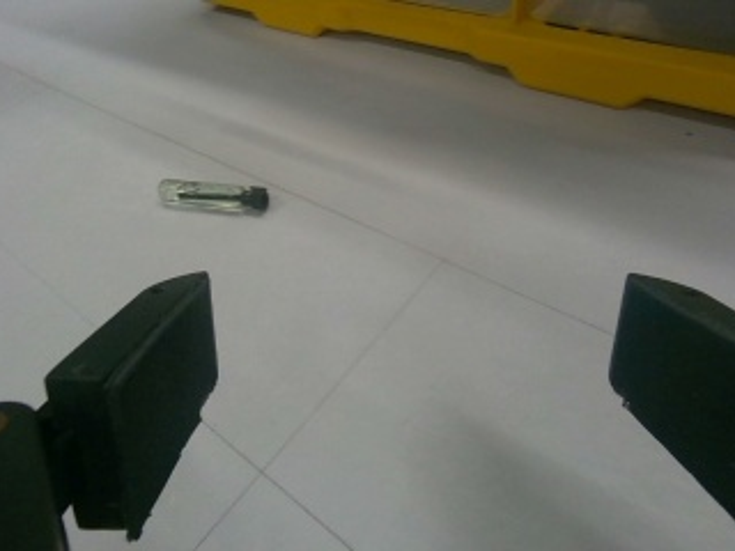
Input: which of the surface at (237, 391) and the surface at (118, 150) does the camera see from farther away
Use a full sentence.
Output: Of the surface at (237, 391) and the surface at (118, 150), the more remote from the camera is the surface at (118, 150).
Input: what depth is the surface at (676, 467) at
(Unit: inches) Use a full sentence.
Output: Judging by eye, the surface at (676, 467) is 5.0 inches from the camera.
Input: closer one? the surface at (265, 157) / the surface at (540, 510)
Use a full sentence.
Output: Of the surface at (265, 157) and the surface at (540, 510), the camera is closer to the surface at (540, 510).
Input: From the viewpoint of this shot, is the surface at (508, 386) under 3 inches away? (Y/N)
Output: N
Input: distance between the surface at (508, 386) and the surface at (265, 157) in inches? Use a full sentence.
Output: As the crow flies, the surface at (508, 386) to the surface at (265, 157) is 6.2 inches.
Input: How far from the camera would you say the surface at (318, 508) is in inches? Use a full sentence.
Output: Measured from the camera, the surface at (318, 508) is 5.2 inches away.
